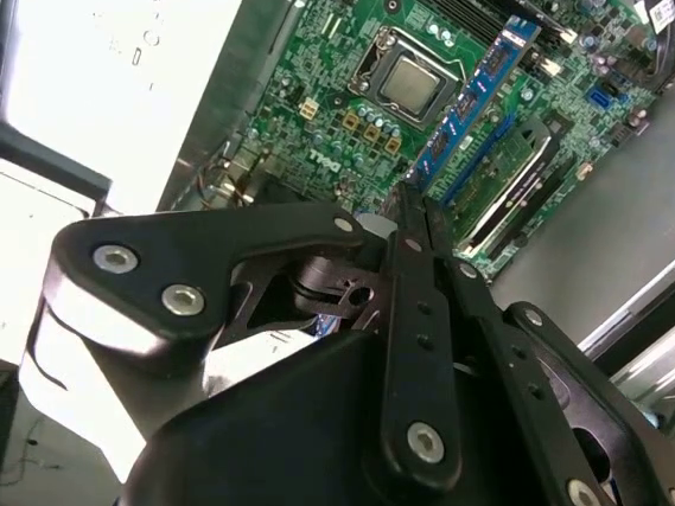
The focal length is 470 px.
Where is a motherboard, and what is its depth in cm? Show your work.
Location: (388, 44)
Edge pixels: (297, 23), (603, 155)
Span in pixels = √((603 − 297)² + (155 − 23)²) = 333 px
Real span ≈ 24.6 cm
Depth = focal length × real span / span in pixels = 470 × 24.6 / 333 = 34.7 cm
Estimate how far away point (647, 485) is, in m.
0.09
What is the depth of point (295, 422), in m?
0.07
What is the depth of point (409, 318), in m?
0.09
